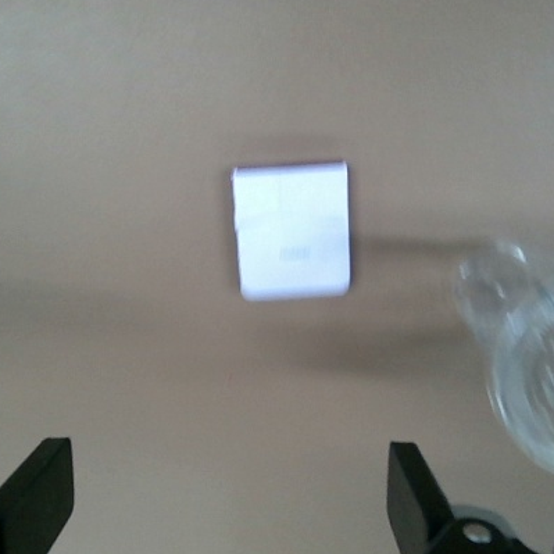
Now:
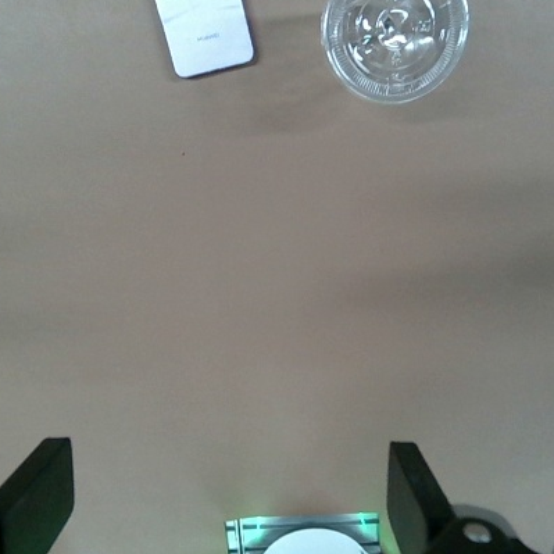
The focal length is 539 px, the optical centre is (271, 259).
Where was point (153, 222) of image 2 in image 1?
[174, 456]
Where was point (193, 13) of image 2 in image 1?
[281, 219]
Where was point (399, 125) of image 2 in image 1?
hidden
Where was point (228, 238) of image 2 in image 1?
[268, 490]
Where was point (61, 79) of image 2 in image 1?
[90, 266]
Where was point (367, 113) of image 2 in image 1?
[481, 371]
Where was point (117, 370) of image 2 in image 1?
out of view
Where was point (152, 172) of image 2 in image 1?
[185, 397]
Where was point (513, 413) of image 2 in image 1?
out of view
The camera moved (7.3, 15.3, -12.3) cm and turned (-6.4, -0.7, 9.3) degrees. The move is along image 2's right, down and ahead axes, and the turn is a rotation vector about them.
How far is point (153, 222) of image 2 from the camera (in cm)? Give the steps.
In image 1: (174, 456)
Lens distortion: small
Without the rotation = (174, 456) rotated by (6.4, 0.7, -9.3) degrees = (211, 402)
Shift in y = 402 - 222 = 180 px
Pixels from centre = 402 - 259 = 143 px
Depth = (focal length · move down - pixels from centre · move ahead) / shift = (539 · 15.3 - 143 · (-12.3)) / 180 = (8246.7 - (-1758.9)) / 180 = 10005.6 / 180 = 55.6 cm
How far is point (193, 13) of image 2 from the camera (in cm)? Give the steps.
In image 1: (281, 219)
Lens distortion: small
Without the rotation = (281, 219) rotated by (6.4, 0.7, -9.3) degrees = (276, 156)
Shift in y = 156 - 13 = 143 px
Pixels from centre = 156 - 259 = -103 px
Depth = (focal length · move down - pixels from centre · move ahead) / shift = (539 · 15.3 - (-103) · (-12.3)) / 143 = (8246.7 - 1266.9) / 143 = 6979.8 / 143 = 48.8 cm
